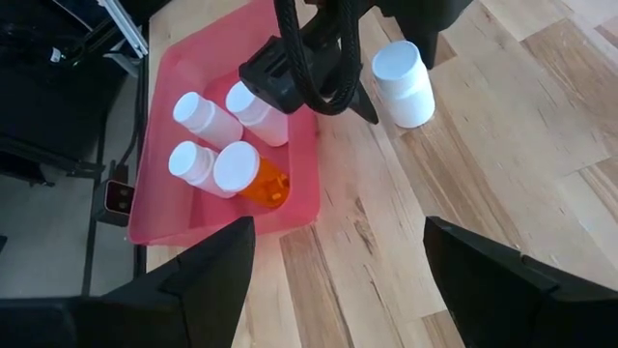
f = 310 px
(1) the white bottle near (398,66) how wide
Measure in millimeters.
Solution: I'd estimate 37 mm.
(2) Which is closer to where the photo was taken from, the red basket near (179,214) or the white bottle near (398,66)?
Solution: I'd say the white bottle.
